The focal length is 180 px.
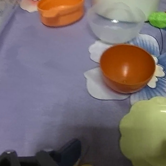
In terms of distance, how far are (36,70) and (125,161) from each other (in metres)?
0.169

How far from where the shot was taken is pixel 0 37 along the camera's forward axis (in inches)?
11.66

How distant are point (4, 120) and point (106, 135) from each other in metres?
0.125

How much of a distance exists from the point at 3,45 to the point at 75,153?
0.240 metres

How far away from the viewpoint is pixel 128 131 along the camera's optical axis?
173mm

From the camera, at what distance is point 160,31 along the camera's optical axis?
294 mm

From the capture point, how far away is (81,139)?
17.6cm

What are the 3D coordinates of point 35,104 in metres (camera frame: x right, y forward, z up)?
(-0.059, 0.209, -0.025)

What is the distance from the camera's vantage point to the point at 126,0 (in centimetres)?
28.1

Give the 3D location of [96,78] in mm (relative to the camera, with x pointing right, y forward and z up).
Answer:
(17, 227, 6)

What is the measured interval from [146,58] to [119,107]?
69 millimetres

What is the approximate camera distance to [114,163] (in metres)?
0.156

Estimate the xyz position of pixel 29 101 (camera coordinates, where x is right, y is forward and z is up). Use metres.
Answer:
(-0.068, 0.214, -0.021)

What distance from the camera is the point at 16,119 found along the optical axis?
7.81 inches

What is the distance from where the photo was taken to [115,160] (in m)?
0.158

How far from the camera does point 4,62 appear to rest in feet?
0.854

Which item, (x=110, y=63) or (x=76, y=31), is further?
(x=76, y=31)

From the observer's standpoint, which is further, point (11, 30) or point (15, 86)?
point (11, 30)

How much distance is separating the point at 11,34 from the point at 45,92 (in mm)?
160

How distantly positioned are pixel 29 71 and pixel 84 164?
15.1 centimetres

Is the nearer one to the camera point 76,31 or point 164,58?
point 164,58

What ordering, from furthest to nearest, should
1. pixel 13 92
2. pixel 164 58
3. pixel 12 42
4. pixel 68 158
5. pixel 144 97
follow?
1. pixel 12 42
2. pixel 164 58
3. pixel 13 92
4. pixel 144 97
5. pixel 68 158

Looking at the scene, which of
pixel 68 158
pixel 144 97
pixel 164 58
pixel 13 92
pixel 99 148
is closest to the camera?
pixel 68 158
